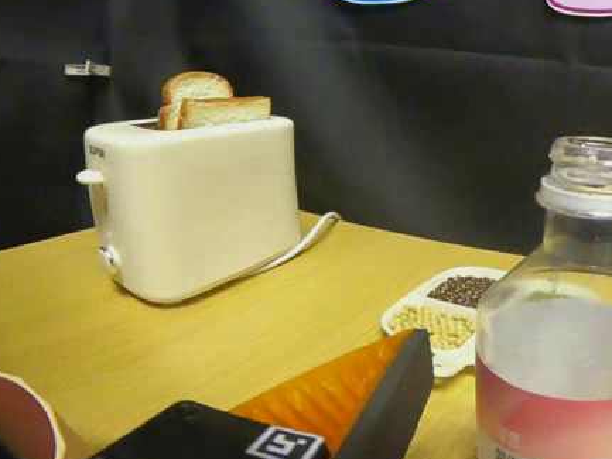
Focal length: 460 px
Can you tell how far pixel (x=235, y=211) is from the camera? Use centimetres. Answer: The depth is 43.2 cm.
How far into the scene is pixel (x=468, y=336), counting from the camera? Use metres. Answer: The depth is 0.269 m.
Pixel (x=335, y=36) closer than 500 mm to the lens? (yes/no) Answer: No.
